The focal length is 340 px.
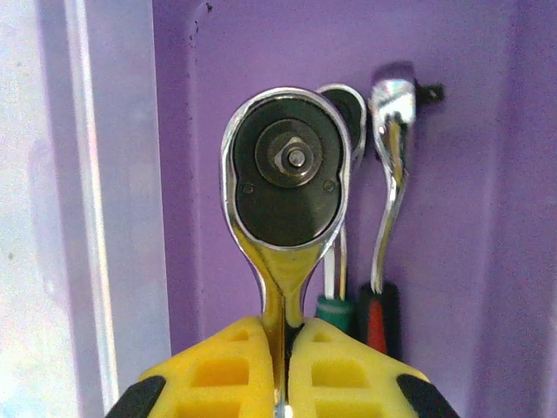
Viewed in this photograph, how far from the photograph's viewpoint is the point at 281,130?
0.069 meters

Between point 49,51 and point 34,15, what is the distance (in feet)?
0.087

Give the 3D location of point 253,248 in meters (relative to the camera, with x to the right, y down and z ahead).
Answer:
(-0.004, 0.008, 0.071)

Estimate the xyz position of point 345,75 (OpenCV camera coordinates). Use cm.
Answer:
(3.0, -5.6, 14.3)

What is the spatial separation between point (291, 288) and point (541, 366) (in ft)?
0.384

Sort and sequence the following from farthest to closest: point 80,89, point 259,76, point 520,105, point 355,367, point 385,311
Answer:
point 80,89 → point 259,76 → point 385,311 → point 520,105 → point 355,367

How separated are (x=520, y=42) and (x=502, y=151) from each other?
0.037 m

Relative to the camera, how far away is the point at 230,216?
0.230 ft

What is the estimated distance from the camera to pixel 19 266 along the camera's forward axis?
27.8cm

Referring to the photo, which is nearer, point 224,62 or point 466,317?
point 466,317

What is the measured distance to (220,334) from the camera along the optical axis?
8.0cm

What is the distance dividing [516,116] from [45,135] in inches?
10.73

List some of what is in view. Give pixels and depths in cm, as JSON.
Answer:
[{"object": "chrome ratchet wrench", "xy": [287, 170], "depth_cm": 6.8}]

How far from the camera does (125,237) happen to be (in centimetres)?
21.6

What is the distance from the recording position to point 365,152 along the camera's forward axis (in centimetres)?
14.3

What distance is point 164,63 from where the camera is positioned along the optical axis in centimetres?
18.3

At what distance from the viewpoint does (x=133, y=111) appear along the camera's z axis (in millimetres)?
198

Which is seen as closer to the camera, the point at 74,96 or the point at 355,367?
the point at 355,367
